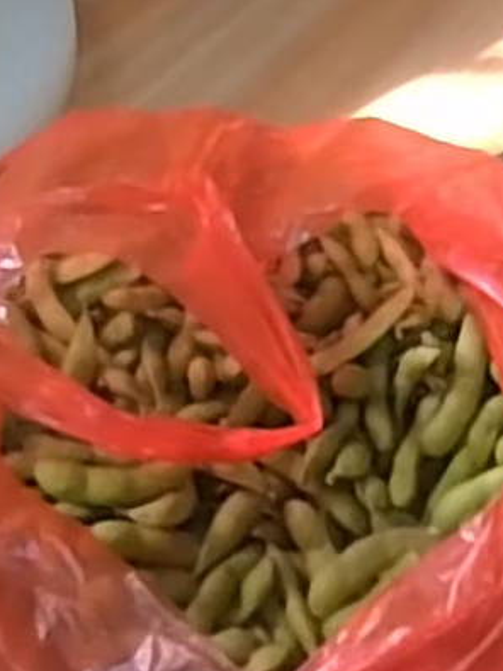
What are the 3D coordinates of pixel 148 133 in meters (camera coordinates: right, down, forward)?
(-0.047, -0.093, 0.533)

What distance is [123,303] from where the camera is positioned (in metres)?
0.467

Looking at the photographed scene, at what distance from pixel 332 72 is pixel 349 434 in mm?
308

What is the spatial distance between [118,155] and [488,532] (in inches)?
8.79

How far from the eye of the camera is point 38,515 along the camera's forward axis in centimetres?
42.6

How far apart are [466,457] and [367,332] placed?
0.057 meters

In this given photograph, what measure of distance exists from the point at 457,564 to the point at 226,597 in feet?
0.280

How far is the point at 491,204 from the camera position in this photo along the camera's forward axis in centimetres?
44.6

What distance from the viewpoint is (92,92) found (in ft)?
2.219

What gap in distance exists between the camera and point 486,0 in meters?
0.739

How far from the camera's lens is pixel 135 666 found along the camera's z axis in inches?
15.21

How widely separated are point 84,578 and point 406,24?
1.472 feet

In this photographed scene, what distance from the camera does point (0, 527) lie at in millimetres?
418

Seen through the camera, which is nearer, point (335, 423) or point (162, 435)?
point (162, 435)

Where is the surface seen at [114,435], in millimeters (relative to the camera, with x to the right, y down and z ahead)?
(-46, 33, 397)

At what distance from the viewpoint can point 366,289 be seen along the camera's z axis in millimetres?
505

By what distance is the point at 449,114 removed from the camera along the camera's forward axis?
670mm

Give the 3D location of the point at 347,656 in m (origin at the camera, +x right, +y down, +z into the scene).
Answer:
(0.030, 0.101, 0.398)
